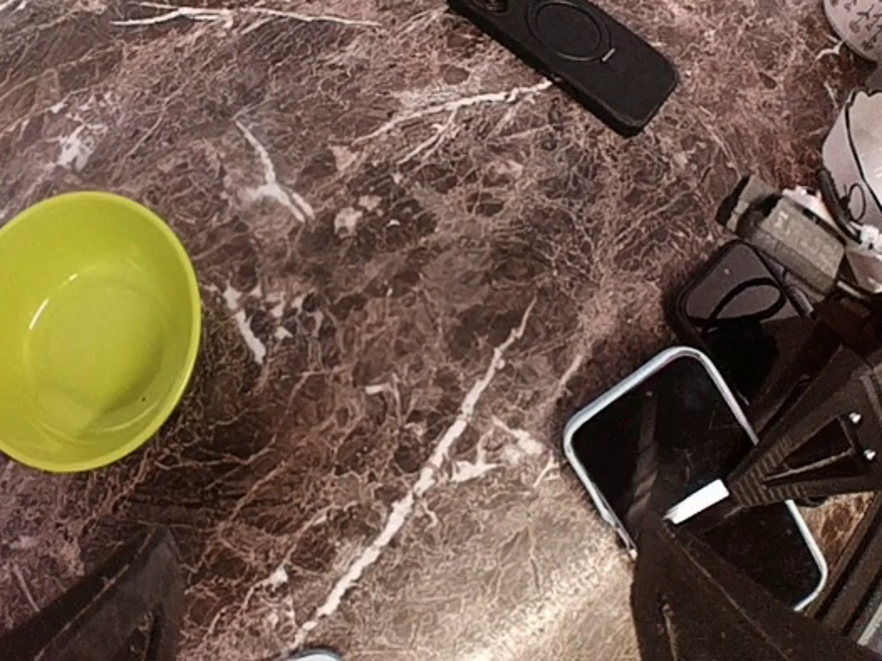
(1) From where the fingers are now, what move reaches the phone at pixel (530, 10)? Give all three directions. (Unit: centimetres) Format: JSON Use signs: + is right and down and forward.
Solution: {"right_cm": 8, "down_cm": -10, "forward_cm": 30}
